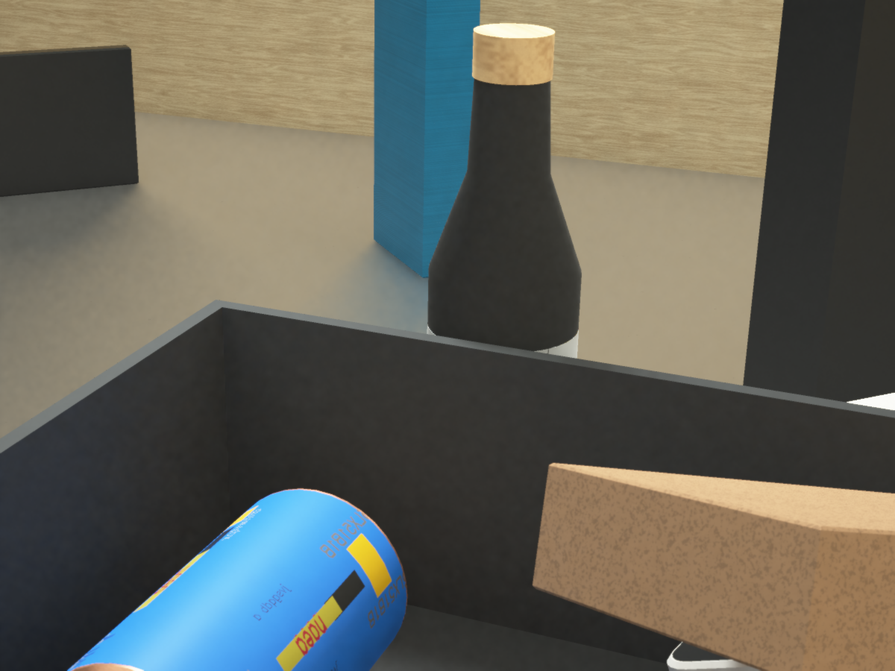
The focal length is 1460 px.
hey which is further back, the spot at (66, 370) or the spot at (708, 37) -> the spot at (708, 37)
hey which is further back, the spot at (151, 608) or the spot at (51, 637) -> the spot at (51, 637)
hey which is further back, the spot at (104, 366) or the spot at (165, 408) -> the spot at (104, 366)
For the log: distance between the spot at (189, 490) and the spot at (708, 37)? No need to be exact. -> 3361 mm
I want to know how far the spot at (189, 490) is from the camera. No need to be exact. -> 576 mm
